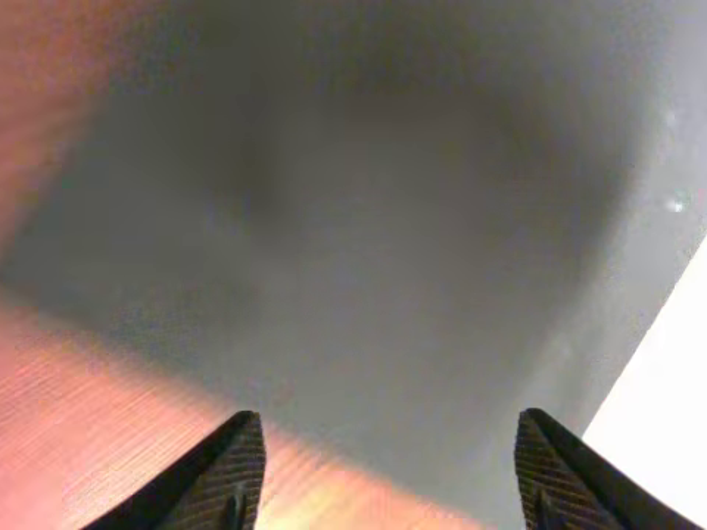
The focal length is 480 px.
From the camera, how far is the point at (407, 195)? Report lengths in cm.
About 21.6 cm from the camera.
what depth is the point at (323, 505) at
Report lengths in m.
About 0.234 m.
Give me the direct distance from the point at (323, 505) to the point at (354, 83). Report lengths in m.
Roughly 0.197 m in a straight line.
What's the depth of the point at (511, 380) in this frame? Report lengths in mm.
Maybe 246 mm.
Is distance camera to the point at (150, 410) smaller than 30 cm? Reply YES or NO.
YES
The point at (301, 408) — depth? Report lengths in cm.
Estimated at 22.3 cm.
